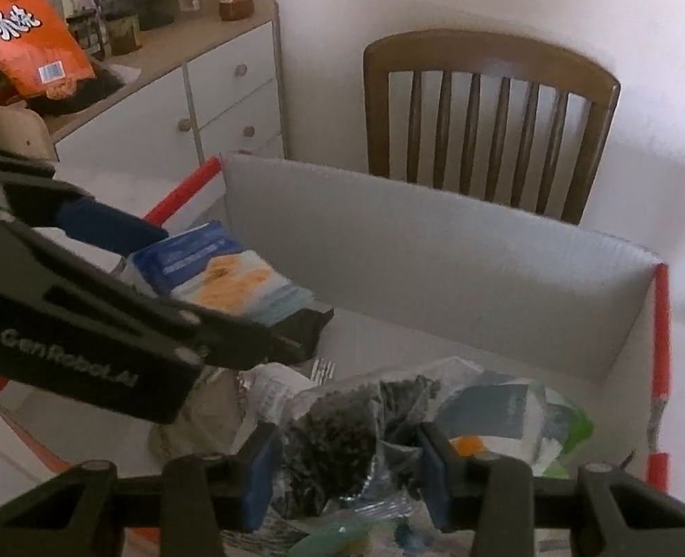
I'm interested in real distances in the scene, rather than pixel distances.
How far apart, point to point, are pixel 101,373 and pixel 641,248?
252 mm
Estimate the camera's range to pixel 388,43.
810 mm
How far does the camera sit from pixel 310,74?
1053 mm
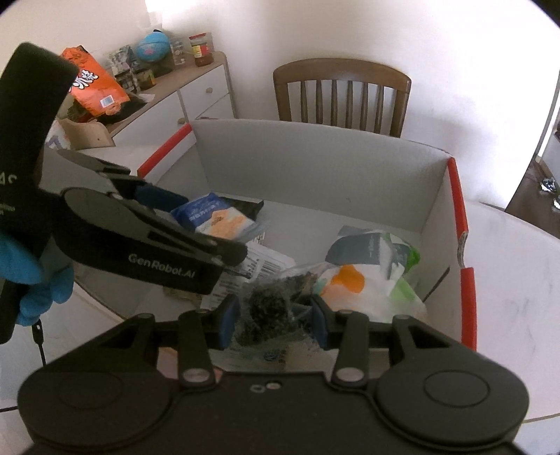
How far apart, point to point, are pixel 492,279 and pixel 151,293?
380 mm
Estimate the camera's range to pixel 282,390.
52 mm
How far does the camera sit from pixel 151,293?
252 mm
